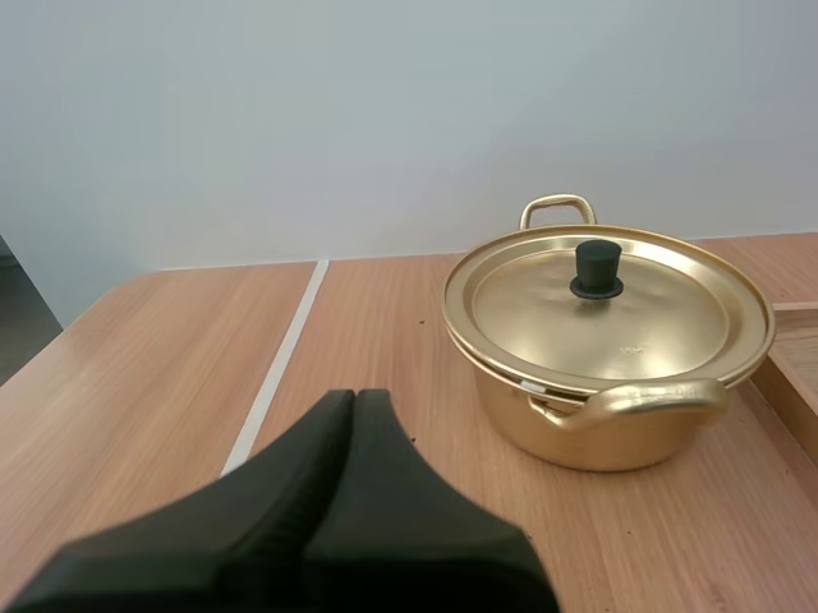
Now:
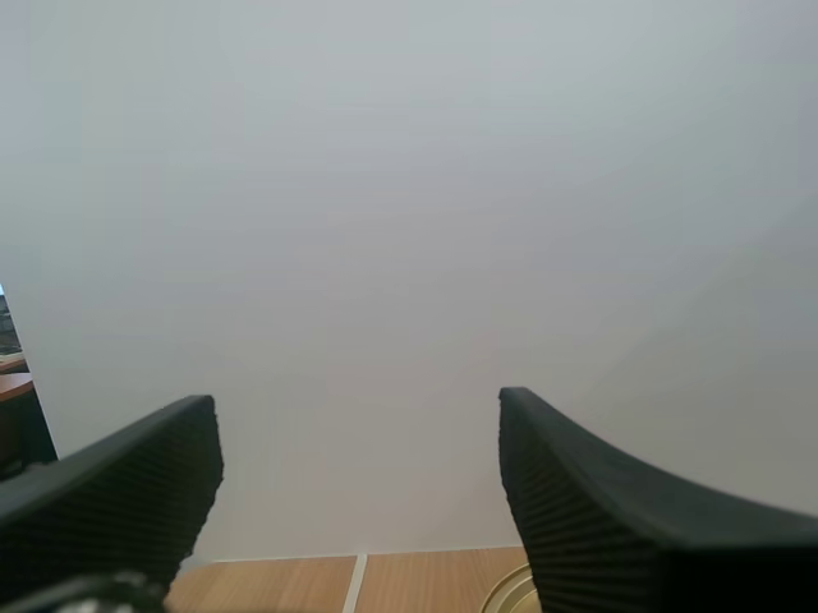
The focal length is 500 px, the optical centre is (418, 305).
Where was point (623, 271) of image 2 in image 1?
out of view
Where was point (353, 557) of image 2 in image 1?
[313, 262]
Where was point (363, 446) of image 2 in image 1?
[318, 126]
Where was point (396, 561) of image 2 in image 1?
[361, 264]
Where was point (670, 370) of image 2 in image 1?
[714, 21]
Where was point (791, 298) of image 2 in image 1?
out of view
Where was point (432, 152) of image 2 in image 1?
out of view
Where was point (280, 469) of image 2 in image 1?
[220, 157]
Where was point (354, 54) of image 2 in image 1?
out of view
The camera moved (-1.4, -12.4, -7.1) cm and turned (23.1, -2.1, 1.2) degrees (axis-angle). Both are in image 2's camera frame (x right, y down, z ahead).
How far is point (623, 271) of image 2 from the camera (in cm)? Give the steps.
Match in image 1: out of view, so can't triangulate
Depth by eye ~ 47.6 cm
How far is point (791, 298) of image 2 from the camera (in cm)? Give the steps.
Match in image 1: out of view, so can't triangulate
Depth by eye ~ 46.7 cm
